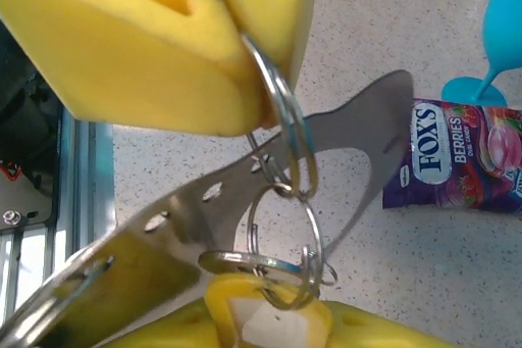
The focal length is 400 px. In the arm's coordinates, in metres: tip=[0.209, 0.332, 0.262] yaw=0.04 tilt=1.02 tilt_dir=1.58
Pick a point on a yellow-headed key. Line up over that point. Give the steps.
Yellow-headed key: pixel (268, 317)
Going straight down, the gripper lands at: (275, 321)
Offset right in the image ≈ -0.002 m
Offset up in the image ≈ -0.003 m
Image right, in the arm's axes = (cos(yaw), sin(yaw)) = (cos(0.04), sin(0.04)) = (0.999, 0.040)
Image up, in the arm's axes = (-sin(yaw), cos(yaw)) = (-0.040, 0.999)
Move = offset right × image right + offset up × image up = -0.002 × (0.999, 0.040) + (-0.003) × (-0.040, 0.999) = (-0.002, -0.003) m
Target = tip + move = (0.209, 0.332) + (-0.002, -0.003) = (0.207, 0.329) m
Length of the move = √((-0.002)² + (-0.003)²) = 0.004 m
Lined up before moving (within 0.02 m)? 0.004 < 0.02, so yes
